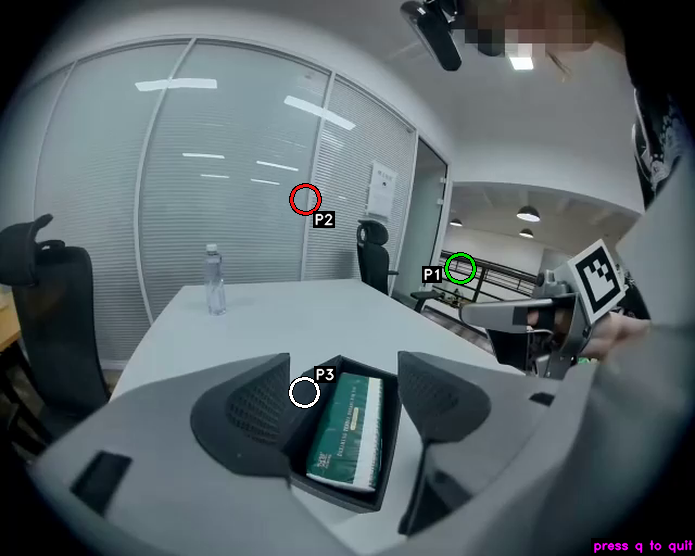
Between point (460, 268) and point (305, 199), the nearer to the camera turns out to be point (305, 199).
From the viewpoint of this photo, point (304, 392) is 22.2 cm away.
